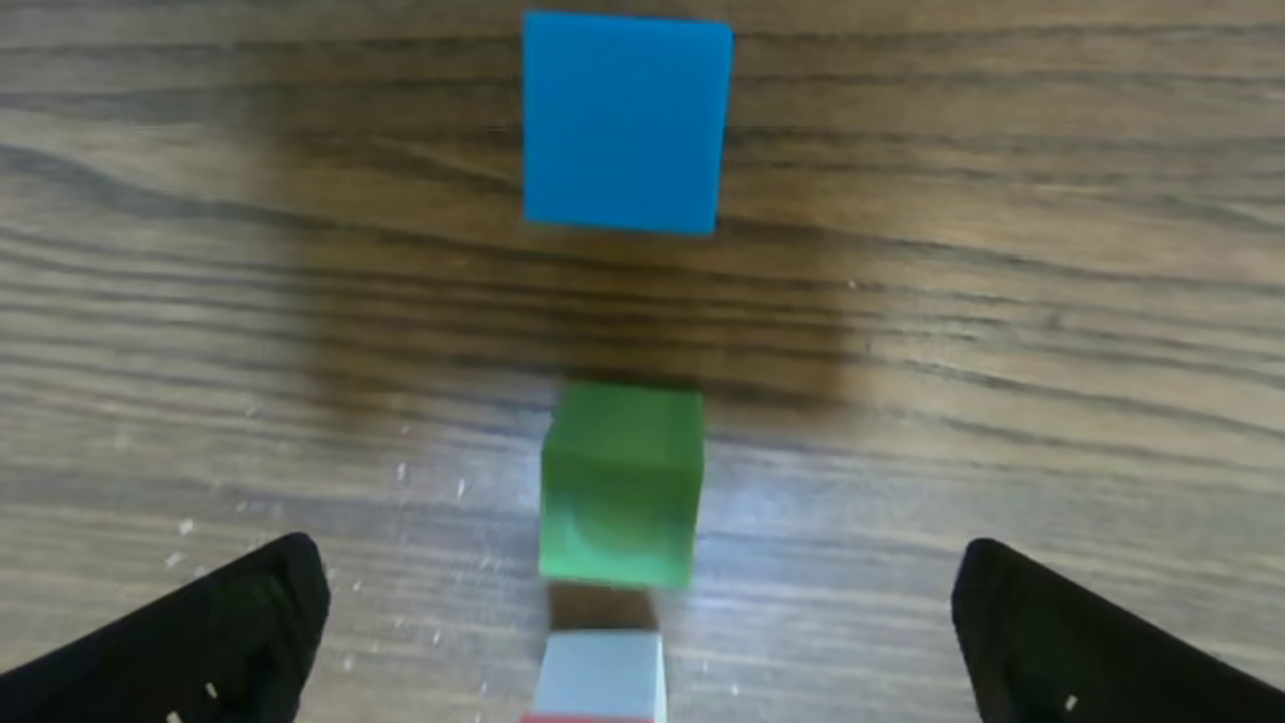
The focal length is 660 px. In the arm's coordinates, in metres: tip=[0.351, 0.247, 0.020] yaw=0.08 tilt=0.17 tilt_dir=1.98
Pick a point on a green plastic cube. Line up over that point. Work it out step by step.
Green plastic cube: pixel (625, 483)
Going straight down, the gripper lands at: (644, 539)
Gap right in the image ≈ -0.003 m
Gap up in the image ≈ 0.010 m
Image right, in the arm's axes = (cos(yaw), sin(yaw)) = (cos(0.08), sin(0.08)) = (0.997, 0.080)
Image up, in the arm's axes = (-sin(yaw), cos(yaw)) = (-0.080, 0.997)
Move = gap right · image right + gap up · image up = -0.003 · (0.997, 0.080) + 0.010 · (-0.080, 0.997) = (-0.004, 0.010) m
Target = tip + move = (0.351, 0.247) + (-0.004, 0.010) = (0.347, 0.257) m
Distance to move = √((-0.004)² + 0.010²) = 0.011 m
Lined up before moving (within 0.02 m)? 0.011 < 0.02, so yes
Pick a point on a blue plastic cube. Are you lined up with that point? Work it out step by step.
Blue plastic cube: pixel (625, 121)
Going straight down, the gripper lands at: (644, 539)
Gap right in the image ≈ -0.004 m
Gap up in the image ≈ 0.064 m
Image right, in the arm's axes = (cos(yaw), sin(yaw)) = (cos(0.08), sin(0.08)) = (0.997, 0.080)
Image up, in the arm's axes = (-sin(yaw), cos(yaw)) = (-0.080, 0.997)
Move = gap right · image right + gap up · image up = -0.004 · (0.997, 0.080) + 0.064 · (-0.080, 0.997) = (-0.009, 0.063) m
Target = tip + move = (0.351, 0.247) + (-0.009, 0.063) = (0.342, 0.310) m
Distance to move = √((-0.009)² + 0.063²) = 0.064 m
Lined up (within 0.02 m)? 0.064 ≥ 0.02, so no
